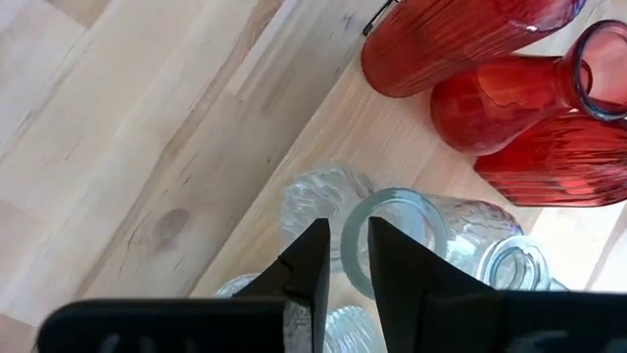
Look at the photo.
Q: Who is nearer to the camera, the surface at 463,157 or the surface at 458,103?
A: The surface at 458,103.
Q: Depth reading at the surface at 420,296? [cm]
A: 6 cm.
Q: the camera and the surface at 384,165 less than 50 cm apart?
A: Yes.
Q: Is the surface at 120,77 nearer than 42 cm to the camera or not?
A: Yes.
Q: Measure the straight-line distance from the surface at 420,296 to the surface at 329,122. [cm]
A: 16 cm.
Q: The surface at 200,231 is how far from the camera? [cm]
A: 24 cm.
